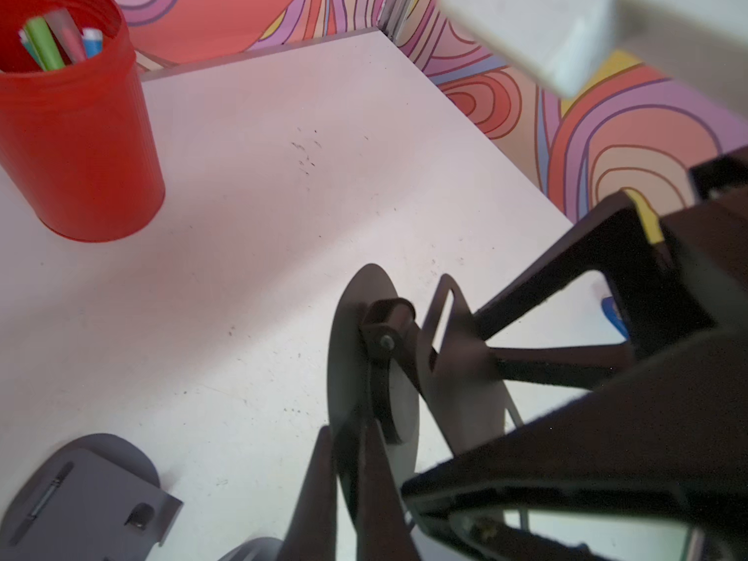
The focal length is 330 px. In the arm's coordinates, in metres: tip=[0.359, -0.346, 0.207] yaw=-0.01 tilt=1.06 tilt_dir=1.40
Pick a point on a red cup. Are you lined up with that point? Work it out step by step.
Red cup: pixel (62, 124)
Where the gripper would land, going straight down: (266, 470)
Offset right in the picture ≈ -0.152 m
Offset up in the picture ≈ 0.163 m
Picture right, in the arm's axes = (cos(yaw), sin(yaw)) = (cos(-0.01), sin(-0.01)) = (1.000, -0.010)
Picture up, in the arm's axes = (-sin(yaw), cos(yaw)) = (0.010, 1.000)
Move = offset right · picture right + offset up · picture up = -0.152 · (1.000, -0.010) + 0.163 · (0.010, 1.000) = (-0.150, 0.165) m
Target = tip + move = (0.359, -0.346) + (-0.150, 0.165) = (0.209, -0.181) m
Distance to move = √((-0.150)² + 0.165²) = 0.223 m
Lined up (within 0.02 m)? 0.223 ≥ 0.02, so no
